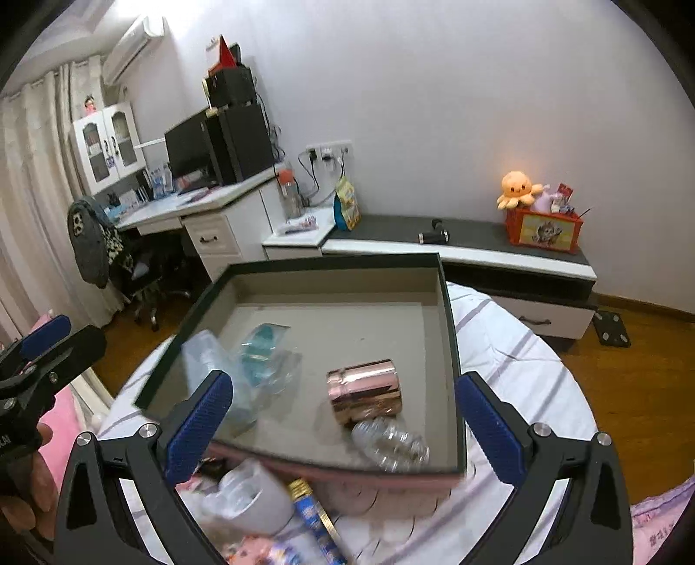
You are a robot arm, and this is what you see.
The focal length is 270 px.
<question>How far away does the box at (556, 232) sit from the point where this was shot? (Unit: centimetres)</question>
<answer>80.8</answer>
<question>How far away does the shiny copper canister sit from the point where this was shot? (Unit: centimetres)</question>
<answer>18.6</answer>
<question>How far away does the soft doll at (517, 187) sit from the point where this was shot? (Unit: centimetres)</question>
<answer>82.1</answer>
